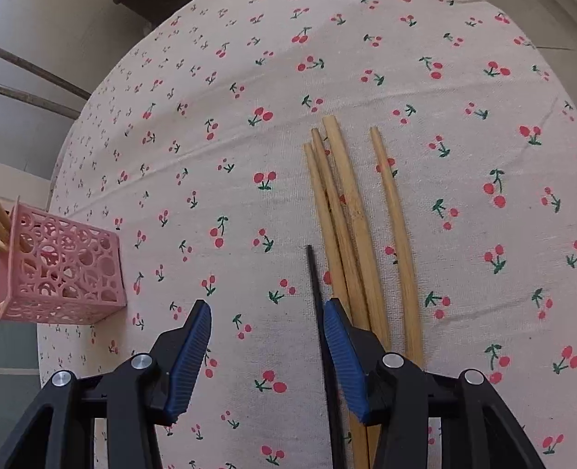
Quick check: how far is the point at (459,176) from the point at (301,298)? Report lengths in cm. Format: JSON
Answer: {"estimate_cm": 9.6}
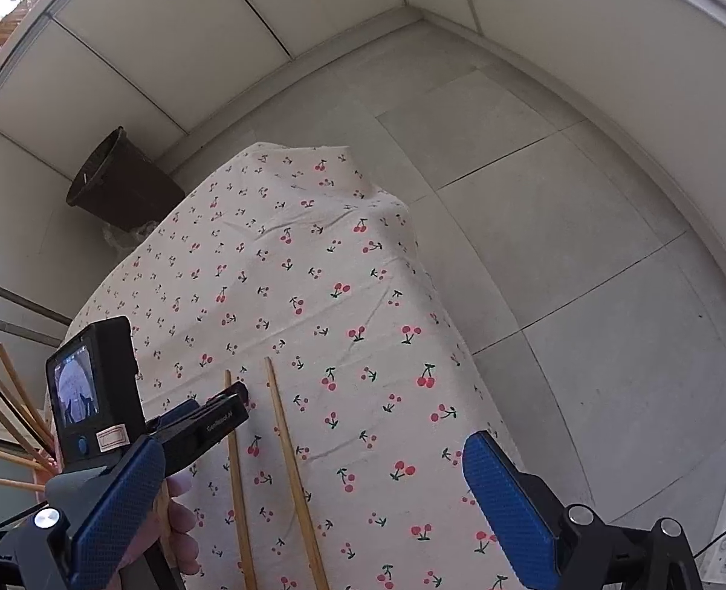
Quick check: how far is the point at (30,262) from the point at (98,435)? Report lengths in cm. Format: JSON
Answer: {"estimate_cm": 89.9}
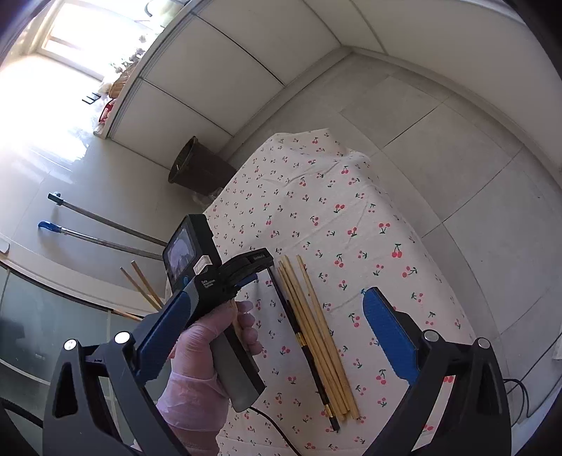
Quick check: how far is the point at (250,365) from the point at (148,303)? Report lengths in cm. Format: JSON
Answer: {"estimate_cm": 54.3}
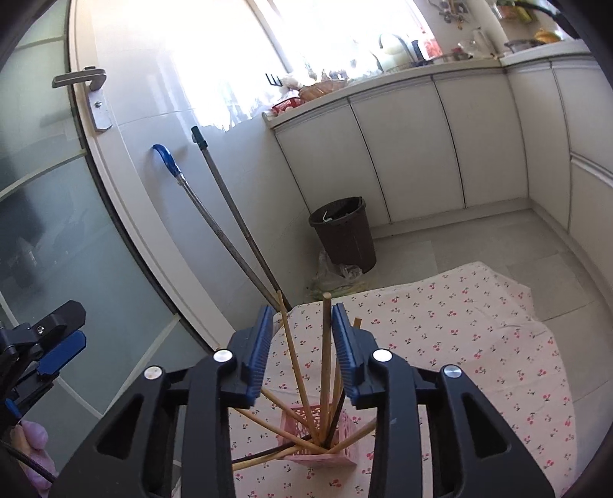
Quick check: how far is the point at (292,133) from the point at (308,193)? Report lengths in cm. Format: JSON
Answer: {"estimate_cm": 32.5}
